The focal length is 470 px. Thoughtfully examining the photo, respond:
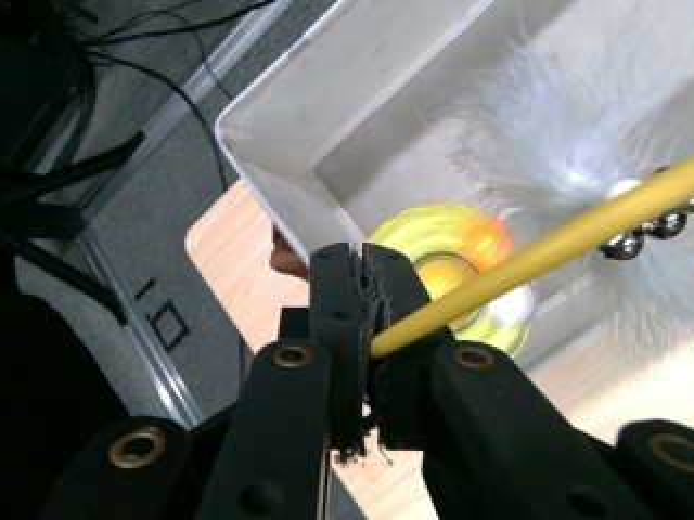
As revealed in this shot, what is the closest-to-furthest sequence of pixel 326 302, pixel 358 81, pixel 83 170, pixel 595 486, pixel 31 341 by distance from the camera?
pixel 595 486 < pixel 326 302 < pixel 358 81 < pixel 31 341 < pixel 83 170

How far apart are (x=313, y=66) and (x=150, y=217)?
3.829 feet

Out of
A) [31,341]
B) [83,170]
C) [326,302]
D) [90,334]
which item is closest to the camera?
[326,302]

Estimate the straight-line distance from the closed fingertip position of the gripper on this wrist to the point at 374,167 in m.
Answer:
0.409

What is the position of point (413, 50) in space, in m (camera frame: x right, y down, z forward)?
(0.065, -0.208, 0.469)

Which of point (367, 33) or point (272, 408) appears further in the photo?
point (367, 33)

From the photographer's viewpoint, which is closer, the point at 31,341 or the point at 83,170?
the point at 31,341

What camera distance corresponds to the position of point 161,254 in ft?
4.539

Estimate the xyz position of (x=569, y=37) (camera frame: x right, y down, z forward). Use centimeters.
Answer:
(20.7, -20.8, 45.2)

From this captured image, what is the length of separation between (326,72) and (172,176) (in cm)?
109.4

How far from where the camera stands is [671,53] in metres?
0.427

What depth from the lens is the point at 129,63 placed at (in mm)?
1399

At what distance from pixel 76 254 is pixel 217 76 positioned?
29.65 inches

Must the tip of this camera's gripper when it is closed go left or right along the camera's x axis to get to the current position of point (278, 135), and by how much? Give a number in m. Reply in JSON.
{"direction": "left", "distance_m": 0.065}

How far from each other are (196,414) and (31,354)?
479mm

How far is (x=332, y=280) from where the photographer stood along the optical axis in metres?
0.116

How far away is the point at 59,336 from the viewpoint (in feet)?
4.327

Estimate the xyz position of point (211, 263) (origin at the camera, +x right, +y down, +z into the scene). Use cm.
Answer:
(-17.2, 0.4, 58.3)

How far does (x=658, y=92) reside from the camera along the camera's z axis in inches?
16.90

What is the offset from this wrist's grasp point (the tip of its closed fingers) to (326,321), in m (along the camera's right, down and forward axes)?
(-0.006, 0.005, -0.023)

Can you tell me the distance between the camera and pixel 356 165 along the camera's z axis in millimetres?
513

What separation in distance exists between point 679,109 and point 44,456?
1.297m

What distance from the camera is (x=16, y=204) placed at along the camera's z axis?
1.259m

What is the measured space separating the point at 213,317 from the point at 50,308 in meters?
0.527

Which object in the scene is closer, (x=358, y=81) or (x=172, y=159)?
(x=358, y=81)

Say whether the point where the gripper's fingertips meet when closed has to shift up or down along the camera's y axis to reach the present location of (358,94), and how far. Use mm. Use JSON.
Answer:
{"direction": "up", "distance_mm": 173}

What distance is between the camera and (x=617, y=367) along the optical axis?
444mm
